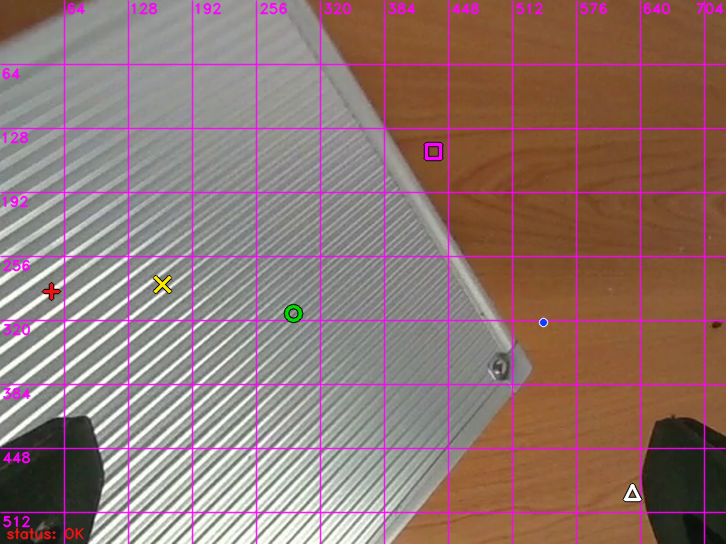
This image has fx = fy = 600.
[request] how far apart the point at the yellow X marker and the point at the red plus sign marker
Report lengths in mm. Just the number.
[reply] 30
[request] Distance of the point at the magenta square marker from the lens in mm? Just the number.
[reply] 306
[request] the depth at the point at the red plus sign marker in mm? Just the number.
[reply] 164
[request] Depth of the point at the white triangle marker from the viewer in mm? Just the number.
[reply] 394
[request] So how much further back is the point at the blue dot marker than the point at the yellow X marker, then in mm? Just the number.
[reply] 171
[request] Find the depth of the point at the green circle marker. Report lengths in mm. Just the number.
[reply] 201
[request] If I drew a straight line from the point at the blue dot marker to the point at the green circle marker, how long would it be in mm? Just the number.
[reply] 197
